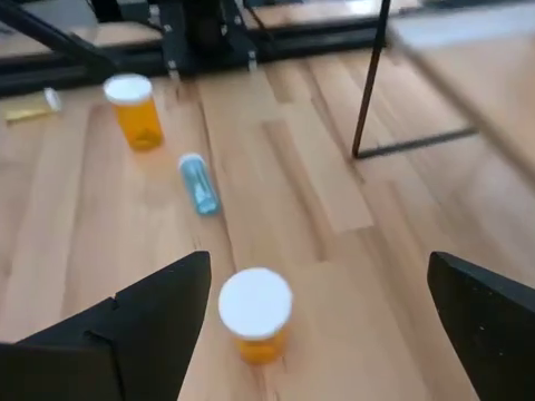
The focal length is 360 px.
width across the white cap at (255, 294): 44 mm
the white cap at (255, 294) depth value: 221 mm
